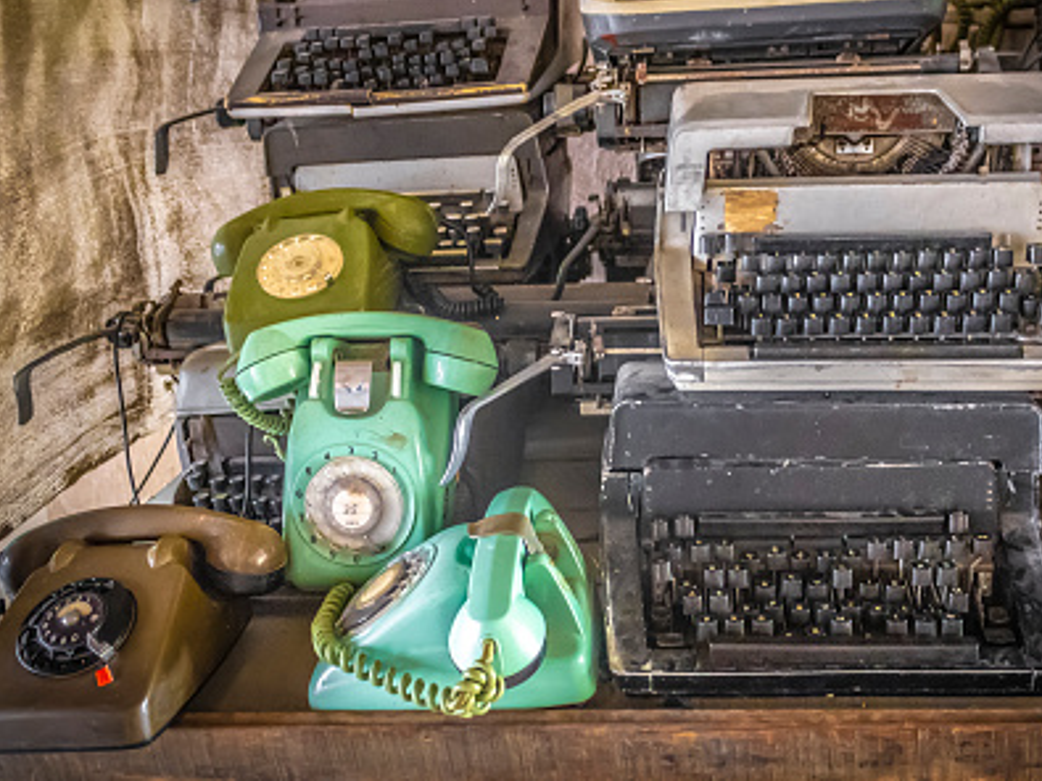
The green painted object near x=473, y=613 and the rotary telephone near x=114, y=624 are 0.264 m apart.
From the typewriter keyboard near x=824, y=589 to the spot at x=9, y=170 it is 0.980 m.
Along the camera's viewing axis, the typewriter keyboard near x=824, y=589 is 0.998 m out.
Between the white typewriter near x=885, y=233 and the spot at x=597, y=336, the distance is 0.251 m.
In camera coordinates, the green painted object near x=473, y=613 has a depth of 0.895 m.
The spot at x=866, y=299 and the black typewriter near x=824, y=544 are 0.194 m apart.
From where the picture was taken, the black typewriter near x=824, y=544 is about 1.039 m away.
